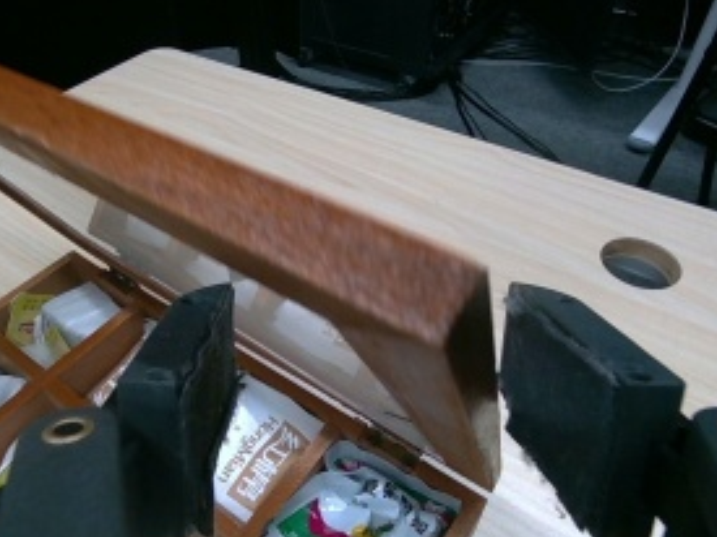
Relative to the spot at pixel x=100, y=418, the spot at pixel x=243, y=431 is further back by 182mm.
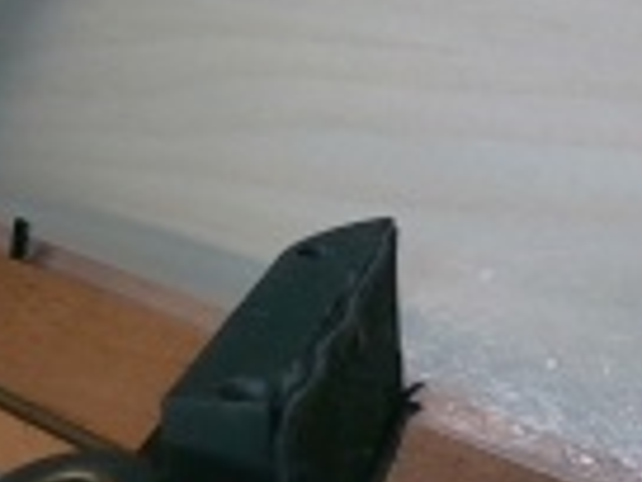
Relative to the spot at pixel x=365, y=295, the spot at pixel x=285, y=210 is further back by 127mm.
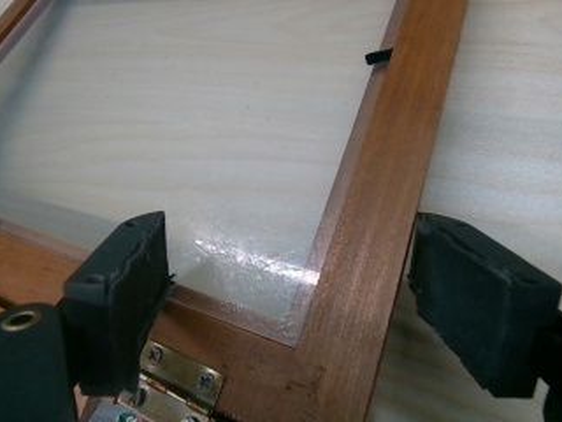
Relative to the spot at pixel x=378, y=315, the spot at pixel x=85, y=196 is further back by 100mm.
